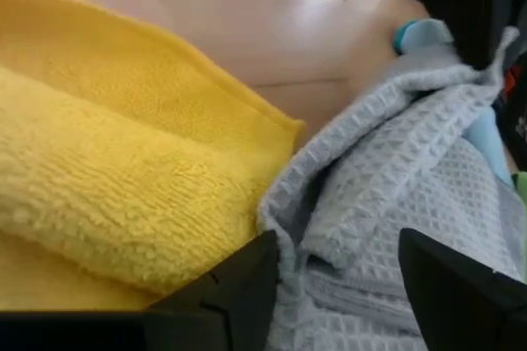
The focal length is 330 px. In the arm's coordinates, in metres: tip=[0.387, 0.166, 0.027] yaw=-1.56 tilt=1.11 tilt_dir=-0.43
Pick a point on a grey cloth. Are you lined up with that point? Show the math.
Grey cloth: pixel (334, 235)
Where the gripper would land, going straight down: (337, 243)
Offset right in the picture ≈ -0.003 m
Offset up in the picture ≈ 0.001 m
Picture right, in the arm's axes = (cos(yaw), sin(yaw)) = (cos(-1.56), sin(-1.56)) = (0.011, -1.000)
Picture up, in the arm's axes = (-sin(yaw), cos(yaw)) = (1.000, 0.011)
Move = offset right · picture right + offset up · picture up = -0.003 · (0.011, -1.000) + 0.001 · (1.000, 0.011) = (0.001, 0.003) m
New position = tip + move = (0.387, 0.166) + (0.001, 0.003) = (0.388, 0.169) m
Distance to move = √(0.001² + 0.003²) = 0.003 m
Lined up (within 0.02 m)? 0.003 < 0.02, so yes
